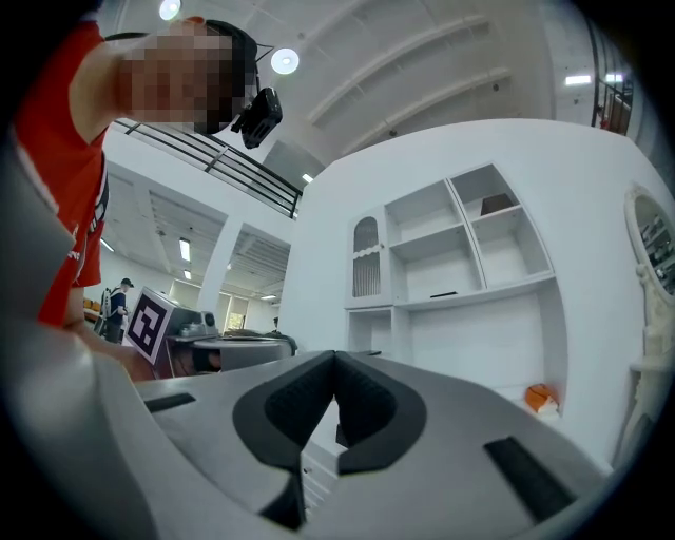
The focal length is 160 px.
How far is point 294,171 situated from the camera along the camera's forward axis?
10.795 ft

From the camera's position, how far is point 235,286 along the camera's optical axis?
192.06 inches

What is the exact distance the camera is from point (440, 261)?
80.6cm

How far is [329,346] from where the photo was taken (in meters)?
1.153

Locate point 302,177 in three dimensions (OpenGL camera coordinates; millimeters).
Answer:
(-871, 2163, -3400)

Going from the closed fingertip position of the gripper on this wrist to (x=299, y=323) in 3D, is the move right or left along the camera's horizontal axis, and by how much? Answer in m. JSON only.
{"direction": "left", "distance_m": 0.394}

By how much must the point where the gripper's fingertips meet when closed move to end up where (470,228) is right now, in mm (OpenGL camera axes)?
(557, 224, -435)

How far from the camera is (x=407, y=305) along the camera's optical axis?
2.182 feet

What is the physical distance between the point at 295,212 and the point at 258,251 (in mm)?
925

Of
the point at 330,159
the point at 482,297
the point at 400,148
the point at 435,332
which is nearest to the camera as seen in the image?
the point at 482,297

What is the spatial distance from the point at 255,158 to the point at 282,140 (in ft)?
3.377

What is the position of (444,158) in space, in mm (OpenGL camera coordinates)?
(828, 870, -965)

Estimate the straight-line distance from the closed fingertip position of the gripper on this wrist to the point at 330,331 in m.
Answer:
1.181

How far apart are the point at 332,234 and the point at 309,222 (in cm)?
63.8

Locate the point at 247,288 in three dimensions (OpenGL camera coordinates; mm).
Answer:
(-3126, -654, -4964)

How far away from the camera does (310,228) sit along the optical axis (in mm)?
1986

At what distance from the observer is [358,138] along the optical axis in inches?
146.49

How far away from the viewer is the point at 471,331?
1.937 feet

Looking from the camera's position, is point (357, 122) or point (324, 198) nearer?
point (324, 198)

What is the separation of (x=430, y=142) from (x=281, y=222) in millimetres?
2032

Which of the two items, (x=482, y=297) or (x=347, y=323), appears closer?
(x=482, y=297)

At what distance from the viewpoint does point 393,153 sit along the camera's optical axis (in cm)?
138.7

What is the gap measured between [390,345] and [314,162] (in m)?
4.004

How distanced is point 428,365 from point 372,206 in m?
1.250

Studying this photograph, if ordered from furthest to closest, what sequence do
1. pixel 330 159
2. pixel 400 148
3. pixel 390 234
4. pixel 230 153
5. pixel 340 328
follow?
1. pixel 330 159
2. pixel 230 153
3. pixel 400 148
4. pixel 340 328
5. pixel 390 234

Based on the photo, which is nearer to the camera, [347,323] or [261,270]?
[347,323]

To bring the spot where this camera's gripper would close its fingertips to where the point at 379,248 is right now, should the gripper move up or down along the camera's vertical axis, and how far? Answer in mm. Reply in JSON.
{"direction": "up", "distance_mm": 165}
